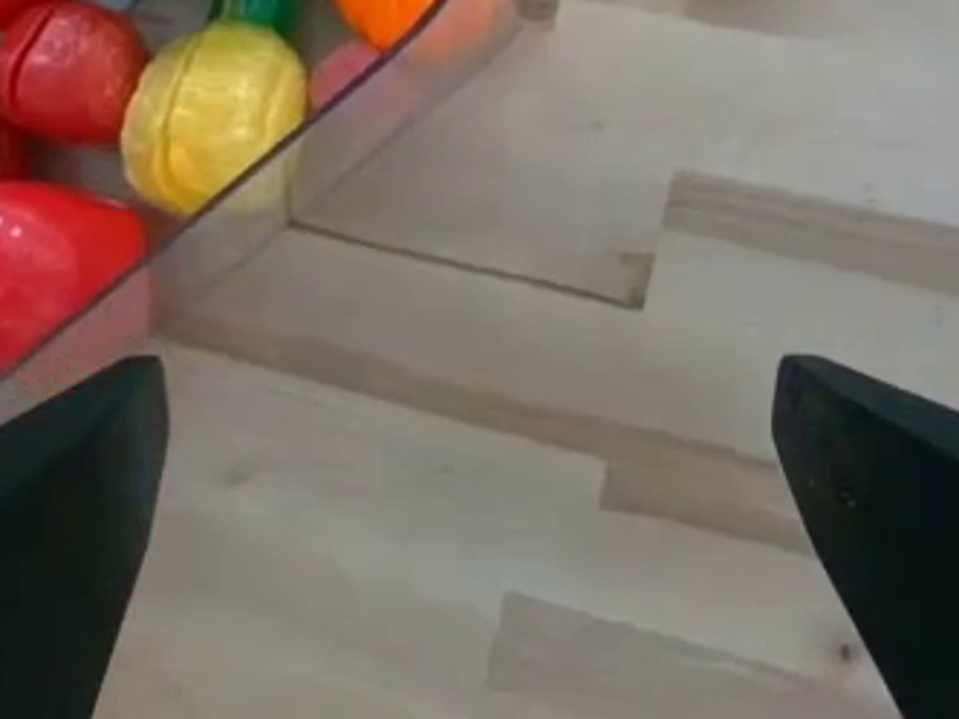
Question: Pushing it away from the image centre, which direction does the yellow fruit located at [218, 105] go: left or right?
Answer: left

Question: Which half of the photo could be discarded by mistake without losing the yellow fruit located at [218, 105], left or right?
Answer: right

